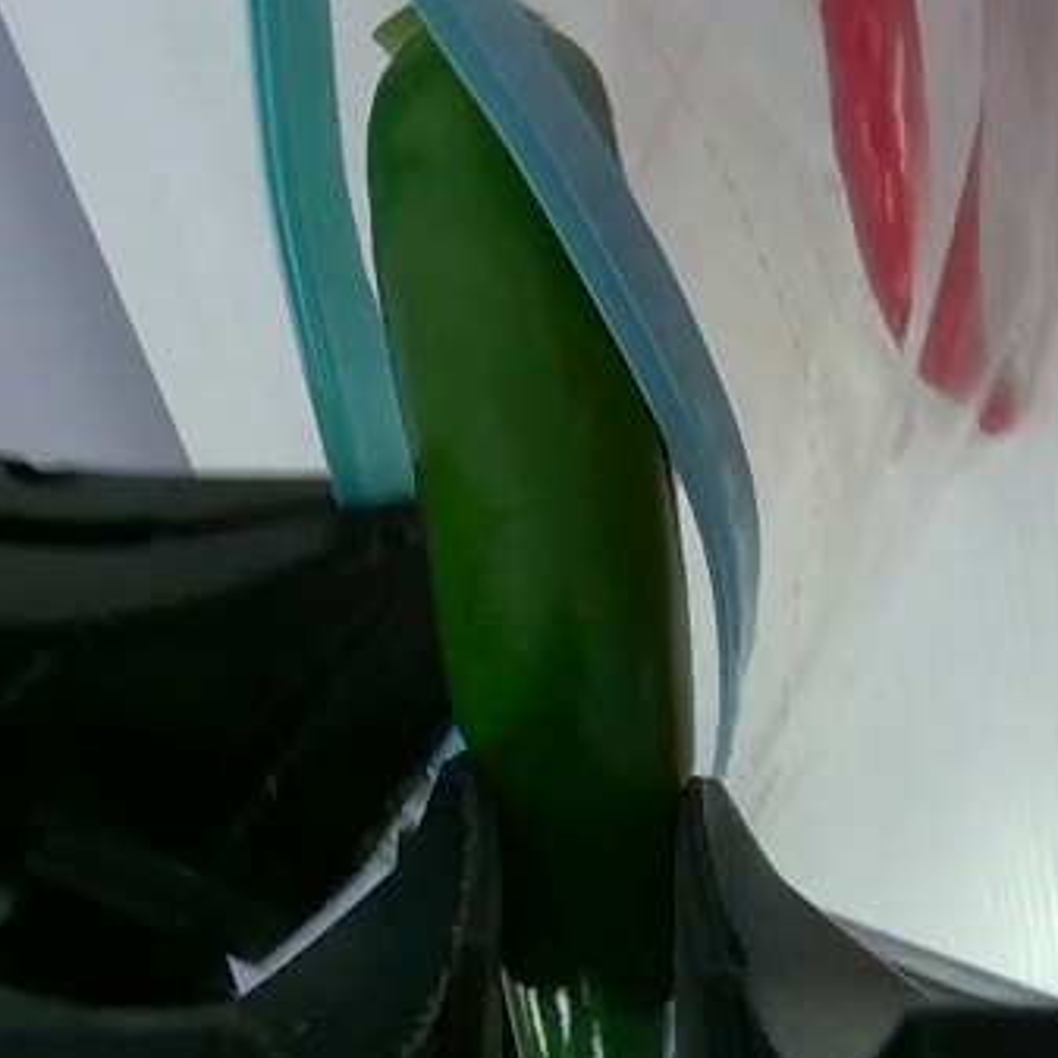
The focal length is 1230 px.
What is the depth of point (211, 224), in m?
0.562
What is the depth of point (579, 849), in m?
0.132
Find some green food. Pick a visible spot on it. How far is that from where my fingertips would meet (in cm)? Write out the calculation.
Where the fingertips would meet: at (600, 799), depth: about 14.9 cm
Green food: at (550, 513), depth: about 11.9 cm
Forward = object depth - fingertip depth = 11.9 - 14.9 = -3.0 cm
Right of the fingertips: about -0.4 cm
Down from the fingertips: about -3.1 cm
Total distance = sqrt(forward^2 + right^2 + down^2) = sqrt((-3.0)^2 + (-0.4)^2 + (-3.1)^2) = 4.3 cm
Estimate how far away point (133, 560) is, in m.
0.158
